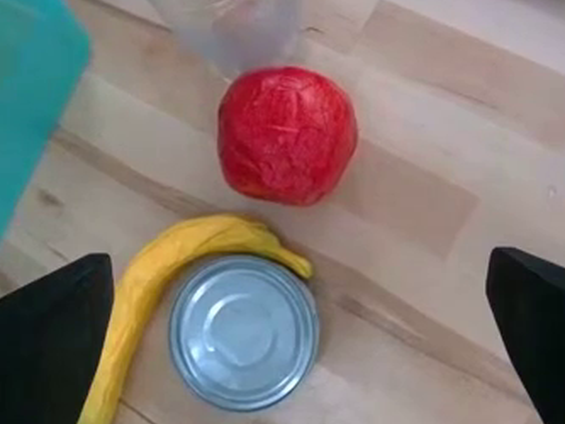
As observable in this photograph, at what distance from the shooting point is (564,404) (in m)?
0.089

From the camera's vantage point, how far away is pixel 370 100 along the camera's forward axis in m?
0.346

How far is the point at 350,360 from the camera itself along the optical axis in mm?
330

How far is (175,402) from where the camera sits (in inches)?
13.62

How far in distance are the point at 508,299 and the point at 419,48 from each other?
273 mm

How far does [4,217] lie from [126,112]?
0.112m

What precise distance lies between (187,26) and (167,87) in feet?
0.352

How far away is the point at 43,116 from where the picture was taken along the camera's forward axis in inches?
14.46

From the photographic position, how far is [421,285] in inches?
12.90

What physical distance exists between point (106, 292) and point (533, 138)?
0.292 metres

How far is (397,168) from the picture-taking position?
1.109 feet

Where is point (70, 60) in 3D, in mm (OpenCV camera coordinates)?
(-146, -105, 369)

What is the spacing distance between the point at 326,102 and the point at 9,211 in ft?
0.792

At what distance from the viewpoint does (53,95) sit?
36.8 cm

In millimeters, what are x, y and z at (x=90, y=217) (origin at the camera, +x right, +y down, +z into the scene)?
(-131, 4, 372)

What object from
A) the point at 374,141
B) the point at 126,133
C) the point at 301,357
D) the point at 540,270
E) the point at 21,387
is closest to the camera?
the point at 21,387

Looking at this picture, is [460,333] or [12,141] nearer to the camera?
[460,333]

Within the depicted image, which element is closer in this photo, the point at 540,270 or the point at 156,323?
the point at 540,270

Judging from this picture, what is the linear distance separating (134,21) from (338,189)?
19.0 centimetres

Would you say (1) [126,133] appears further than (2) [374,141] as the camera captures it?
Yes

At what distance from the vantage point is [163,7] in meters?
0.252

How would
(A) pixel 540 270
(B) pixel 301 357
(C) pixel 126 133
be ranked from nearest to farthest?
(A) pixel 540 270, (B) pixel 301 357, (C) pixel 126 133

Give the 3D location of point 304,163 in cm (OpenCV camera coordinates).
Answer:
(1.1, -2.5, 28.0)
